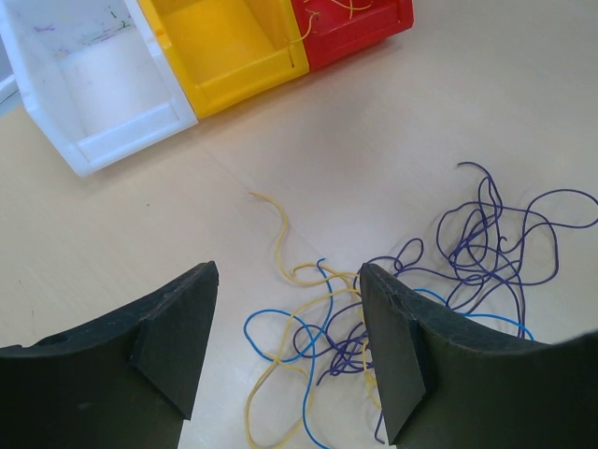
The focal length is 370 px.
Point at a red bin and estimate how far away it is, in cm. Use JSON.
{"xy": [334, 33], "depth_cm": 35.0}
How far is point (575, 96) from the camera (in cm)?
37.2
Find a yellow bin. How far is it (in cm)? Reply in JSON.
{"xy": [231, 50], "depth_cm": 39.8}
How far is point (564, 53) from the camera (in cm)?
38.8
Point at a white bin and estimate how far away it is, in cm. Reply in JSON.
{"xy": [100, 89], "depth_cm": 38.9}
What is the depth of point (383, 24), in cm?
36.4
